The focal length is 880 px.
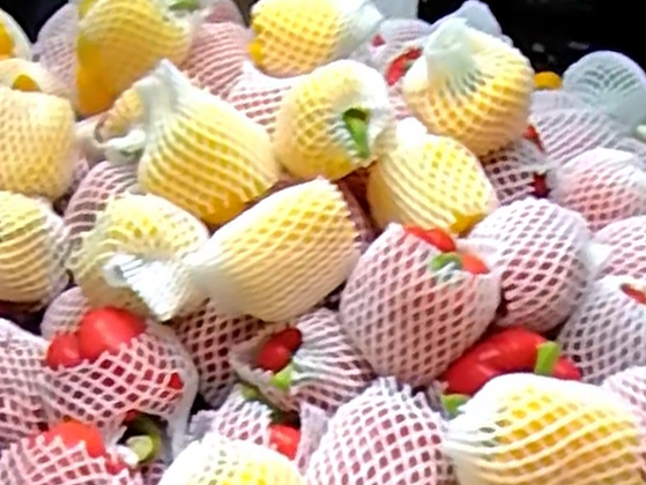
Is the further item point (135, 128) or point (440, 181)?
point (135, 128)

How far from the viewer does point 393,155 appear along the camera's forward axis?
0.687m

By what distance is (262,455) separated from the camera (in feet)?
1.790

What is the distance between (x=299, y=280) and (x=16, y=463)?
225mm

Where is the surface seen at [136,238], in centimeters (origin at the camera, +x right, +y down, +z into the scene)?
(-13.8, -0.3, 65.0)

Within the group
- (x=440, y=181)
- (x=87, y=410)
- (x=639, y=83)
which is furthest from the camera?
(x=639, y=83)

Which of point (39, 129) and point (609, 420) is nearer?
point (609, 420)

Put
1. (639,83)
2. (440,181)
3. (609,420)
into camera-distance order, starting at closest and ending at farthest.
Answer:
(609,420) < (440,181) < (639,83)

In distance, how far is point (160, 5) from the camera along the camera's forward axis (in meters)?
0.764

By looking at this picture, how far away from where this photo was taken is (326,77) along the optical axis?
67.7 centimetres

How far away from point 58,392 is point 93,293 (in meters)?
0.080

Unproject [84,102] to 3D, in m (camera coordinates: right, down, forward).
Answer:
(-0.239, -0.141, 0.877)

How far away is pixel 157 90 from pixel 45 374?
0.238 m

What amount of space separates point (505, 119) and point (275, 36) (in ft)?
0.730

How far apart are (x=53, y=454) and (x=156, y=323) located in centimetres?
11.9

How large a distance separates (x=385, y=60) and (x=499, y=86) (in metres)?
0.385

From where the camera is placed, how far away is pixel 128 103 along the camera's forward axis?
759mm

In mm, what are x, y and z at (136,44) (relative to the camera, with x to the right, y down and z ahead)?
(-166, -177, 782)

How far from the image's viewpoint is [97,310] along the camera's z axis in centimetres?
65.5

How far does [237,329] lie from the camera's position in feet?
2.215

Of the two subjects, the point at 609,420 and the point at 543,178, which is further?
the point at 543,178

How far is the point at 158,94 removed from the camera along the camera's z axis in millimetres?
703

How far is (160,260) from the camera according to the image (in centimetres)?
65.1
